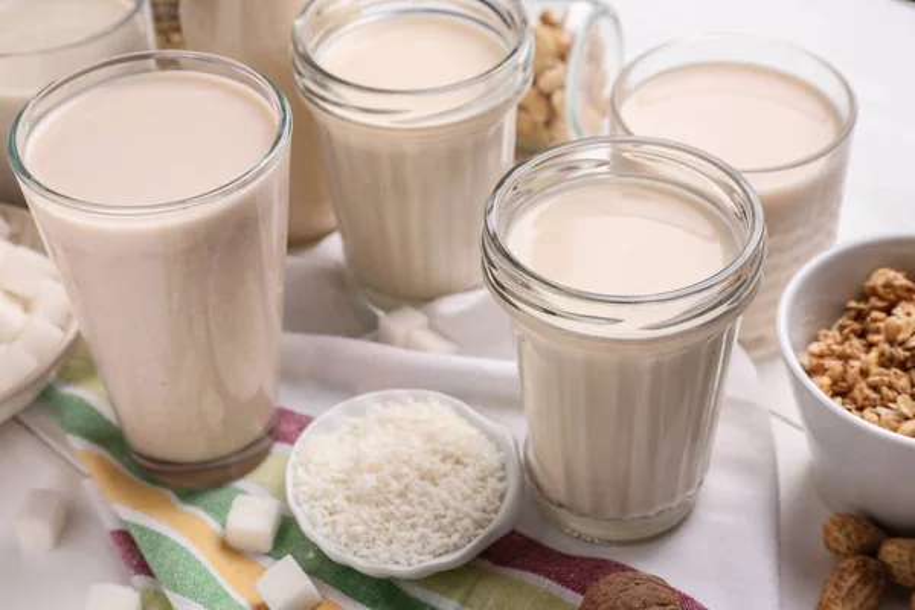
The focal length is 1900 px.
What's the distance from my viewpoint to the white sugar cube located at (40, 520) (cm)?
=> 59.0
Calculate the distance from the white sugar cube located at (40, 520) to the glass jar of milk located at (621, 321). In cm, please.
=> 19.8
Distance, the spot at (136, 93) to the glass of milk in background located at (170, 247) (cm)?
=> 6.5
Can you measure the shredded coconut in bowl located at (401, 482) to the spot at (542, 368) (cm)?
=> 6.4
what is distance of the white ceramic bowl located at (452, 557) to the camera
In cm, please.
=> 56.7
Please tell me the depth of the spot at (671, 185) as seen from the camera. In cm, please.
=> 57.0
What's the camera depth reading for the glass jar of milk located at (621, 321) (cm)?
=> 52.0
Quick sanity check: the spot at (136, 93) more than 35 centimeters out from the camera?
=> Yes.
